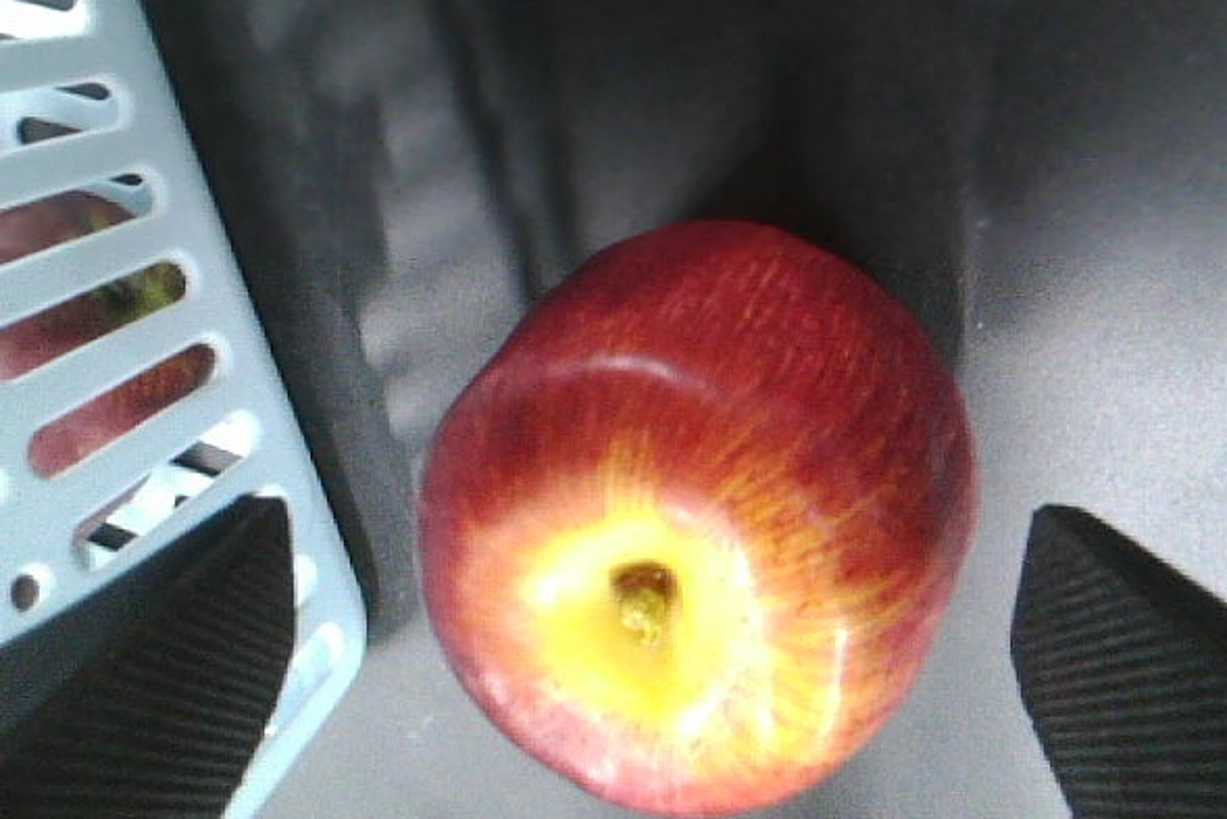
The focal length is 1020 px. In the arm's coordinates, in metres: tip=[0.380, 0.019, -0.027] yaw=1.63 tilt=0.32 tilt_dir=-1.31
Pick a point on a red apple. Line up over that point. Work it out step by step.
Red apple: at (696, 492)
Going straight down, the gripper lands at: (682, 566)
Offset right in the image: about 0.002 m
Offset up in the image: about 0.012 m
Image right, in the arm's axes = (cos(yaw), sin(yaw)) = (cos(1.63), sin(1.63)) = (-0.059, 0.998)
Image up, in the arm's axes = (-sin(yaw), cos(yaw)) = (-0.998, -0.059)
Move = offset right * image right + offset up * image up = 0.002 * (-0.059, 0.998) + 0.012 * (-0.998, -0.059) = (-0.012, 0.001) m
New position = tip + move = (0.380, 0.019) + (-0.012, 0.001) = (0.368, 0.020) m
Length of the move = sqrt((-0.012)^2 + 0.001^2) = 0.012 m
Lined up to begin with (within 0.02 m)? 0.012 < 0.02, so yes
